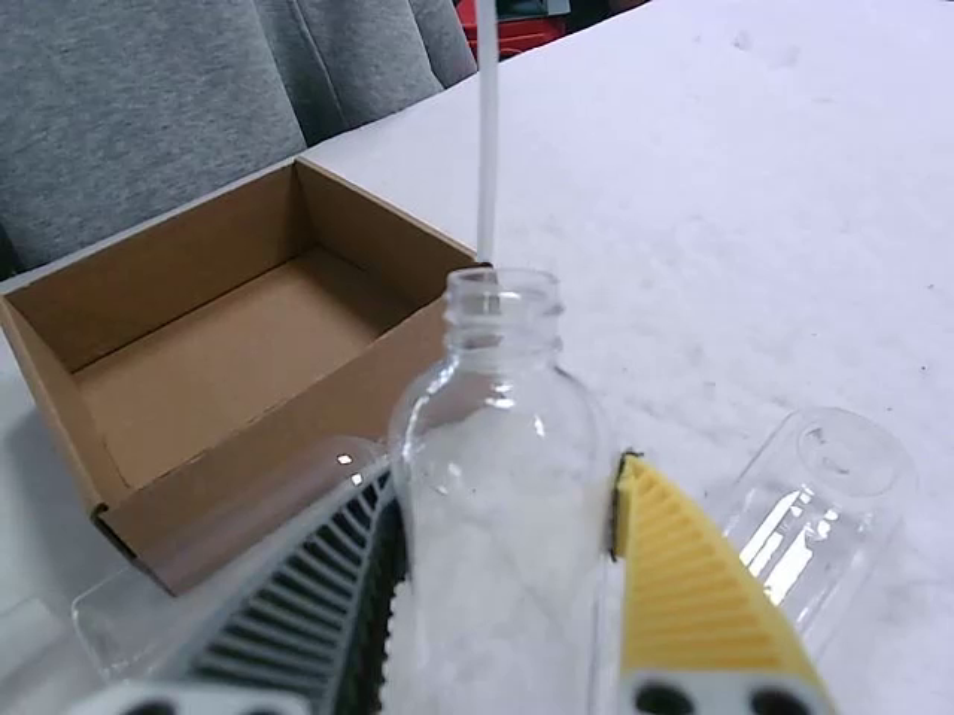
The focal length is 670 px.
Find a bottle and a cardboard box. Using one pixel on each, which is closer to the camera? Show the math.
Bottle: pixel (501, 458), depth ≈ 11.4 cm
Cardboard box: pixel (257, 326), depth ≈ 37.9 cm
Compare the depths: 11.4 < 37.9
Closer: bottle
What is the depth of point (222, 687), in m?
0.081
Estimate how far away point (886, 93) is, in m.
0.481
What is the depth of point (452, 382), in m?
0.119
